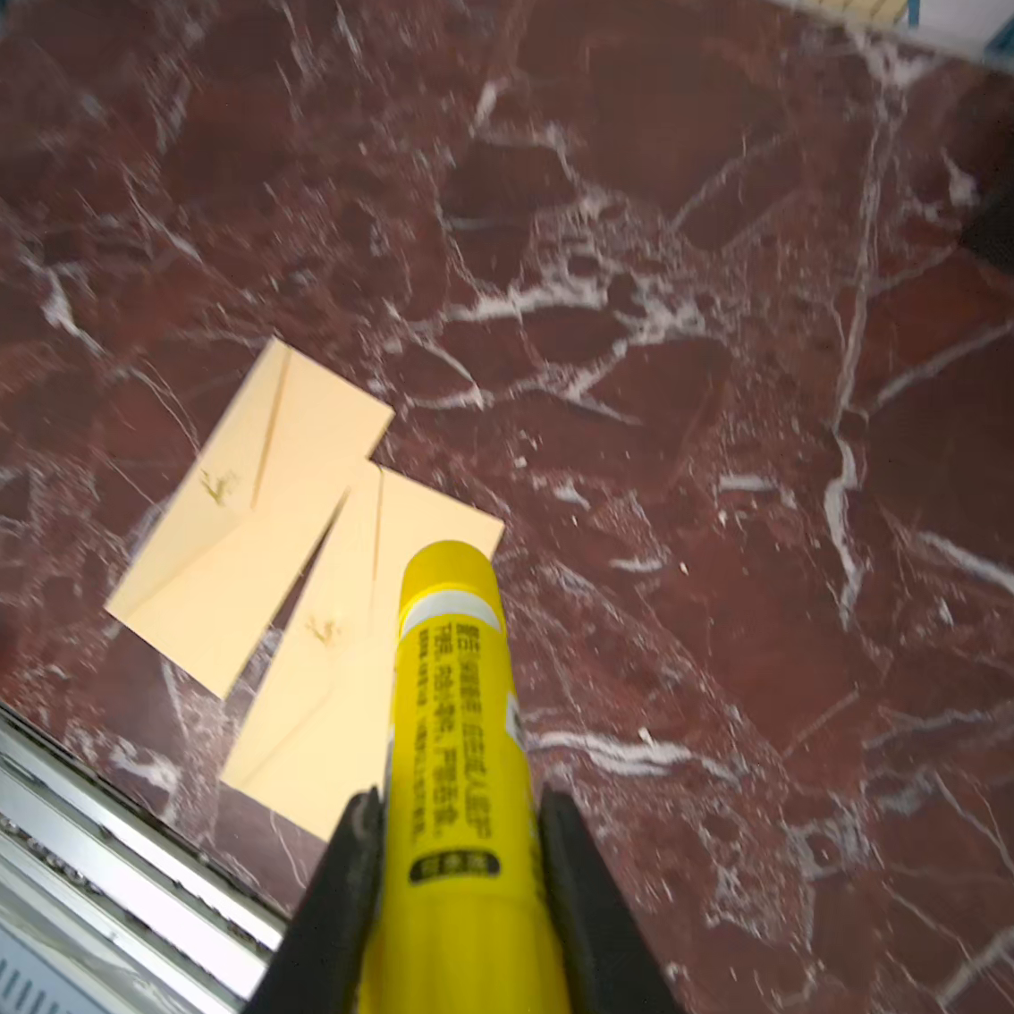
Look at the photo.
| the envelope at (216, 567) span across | 110 millimetres |
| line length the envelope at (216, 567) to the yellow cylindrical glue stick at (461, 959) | 403 millimetres |
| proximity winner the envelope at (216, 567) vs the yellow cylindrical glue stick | the yellow cylindrical glue stick |
